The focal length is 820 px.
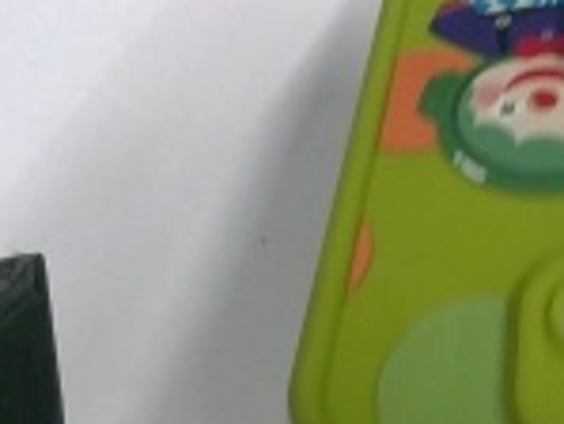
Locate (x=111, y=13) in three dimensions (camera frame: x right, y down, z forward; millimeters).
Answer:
(-52, -62, 268)

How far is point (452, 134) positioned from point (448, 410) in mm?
56

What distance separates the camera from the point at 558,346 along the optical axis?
125 mm

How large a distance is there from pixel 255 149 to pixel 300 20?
47mm

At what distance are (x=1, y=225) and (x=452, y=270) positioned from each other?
0.149 meters

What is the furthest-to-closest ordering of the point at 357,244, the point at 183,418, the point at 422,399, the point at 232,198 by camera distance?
1. the point at 232,198
2. the point at 183,418
3. the point at 357,244
4. the point at 422,399

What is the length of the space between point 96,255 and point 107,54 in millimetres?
66

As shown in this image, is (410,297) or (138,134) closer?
(410,297)

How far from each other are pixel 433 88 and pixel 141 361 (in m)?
0.110

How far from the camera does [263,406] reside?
0.214m

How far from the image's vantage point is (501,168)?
14.8cm

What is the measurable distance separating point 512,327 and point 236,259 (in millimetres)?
113

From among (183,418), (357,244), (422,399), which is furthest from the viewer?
(183,418)

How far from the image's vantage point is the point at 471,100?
159 mm

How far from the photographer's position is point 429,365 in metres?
0.130

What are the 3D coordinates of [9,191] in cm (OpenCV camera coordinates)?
(-7.7, -0.6, 24.7)

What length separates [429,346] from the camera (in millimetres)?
132

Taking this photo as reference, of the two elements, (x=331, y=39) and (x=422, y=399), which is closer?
(x=422, y=399)

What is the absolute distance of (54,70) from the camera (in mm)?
262

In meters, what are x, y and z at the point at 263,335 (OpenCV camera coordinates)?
(-0.004, 0.033, 0.221)

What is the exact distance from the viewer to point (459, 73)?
0.535 feet

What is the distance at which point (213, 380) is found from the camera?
0.715ft

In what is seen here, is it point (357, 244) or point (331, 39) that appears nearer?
point (357, 244)
